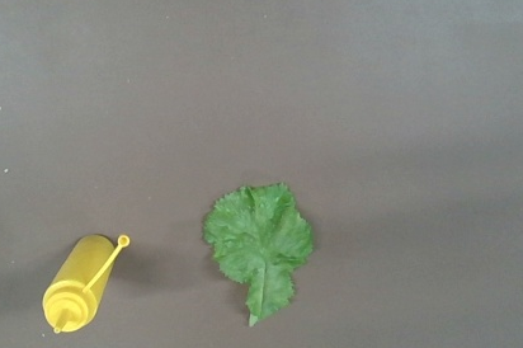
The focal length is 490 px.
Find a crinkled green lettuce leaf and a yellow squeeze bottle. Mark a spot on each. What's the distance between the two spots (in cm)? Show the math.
Crinkled green lettuce leaf: pixel (257, 231), depth ~ 55.8 cm
Yellow squeeze bottle: pixel (70, 301), depth ~ 42.1 cm
Gap across the image ~ 18.1 cm
Depth gap = 55.8 - 42.1 = 13.7 cm
Total distance = sqrt(gap across the image**2 + depth gap**2) = sqrt(18.1**2 + 13.7**2) = 22.7 cm
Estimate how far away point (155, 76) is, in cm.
53.0
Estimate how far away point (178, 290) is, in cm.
58.1
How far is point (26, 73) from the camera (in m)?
0.524
